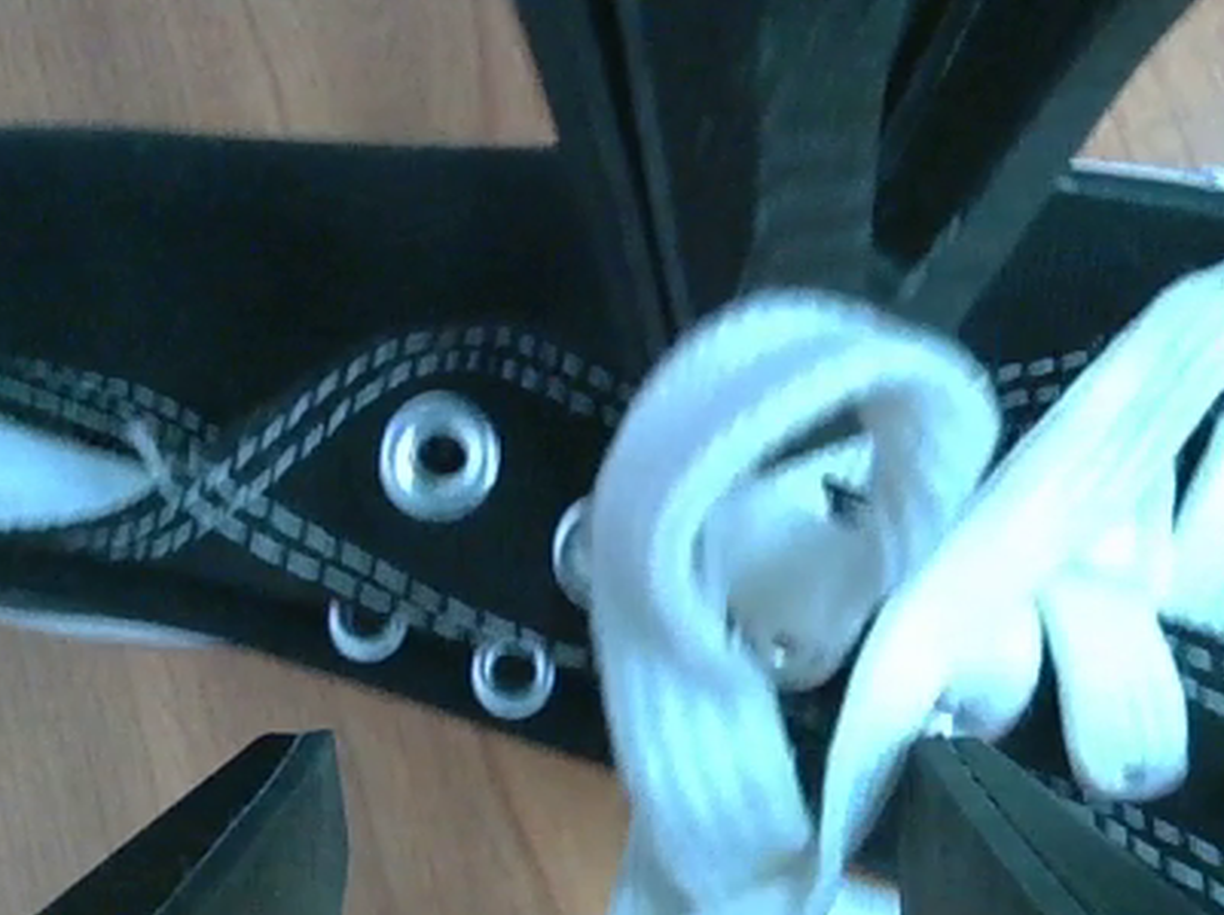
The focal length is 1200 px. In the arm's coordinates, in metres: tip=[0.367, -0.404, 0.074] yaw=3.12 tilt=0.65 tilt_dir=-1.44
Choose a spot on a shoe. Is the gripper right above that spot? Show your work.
Shoe: at (68, 315)
Going straight down, the gripper lands at: (626, 811)
Offset right in the image ≈ -0.066 m
Offset up in the image ≈ 0.050 m
Image right, in the arm's axes = (cos(yaw), sin(yaw)) = (cos(3.12), sin(3.12)) = (-1.000, 0.022)
Image up, in the arm's axes = (-sin(yaw), cos(yaw)) = (-0.022, -1.000)
Move = offset right × image right + offset up × image up = -0.066 × (-1.000, 0.022) + 0.050 × (-0.022, -1.000) = (0.065, -0.051) m
Goal = tip + move = (0.367, -0.404) + (0.065, -0.051) = (0.432, -0.455) m
Length of the move = √(0.065² + (-0.051)²) = 0.083 m
Lined up (within 0.02 m)? 0.083 ≥ 0.02, so no
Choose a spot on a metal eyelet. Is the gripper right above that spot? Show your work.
Metal eyelet: at (441, 443)
Going straight down, the gripper lands at: (626, 811)
Offset right in the image ≈ -0.017 m
Offset up in the image ≈ 0.031 m
Image right, in the arm's axes = (cos(yaw), sin(yaw)) = (cos(3.12), sin(3.12)) = (-1.000, 0.022)
Image up, in the arm's axes = (-sin(yaw), cos(yaw)) = (-0.022, -1.000)
Move = offset right × image right + offset up × image up = -0.017 × (-1.000, 0.022) + 0.031 × (-0.022, -1.000) = (0.016, -0.031) m
Goal = tip + move = (0.367, -0.404) + (0.016, -0.031) = (0.383, -0.435) m
Length of the move = √(0.016² + (-0.031)²) = 0.035 m
Lined up (within 0.02 m)? 0.035 ≥ 0.02, so no
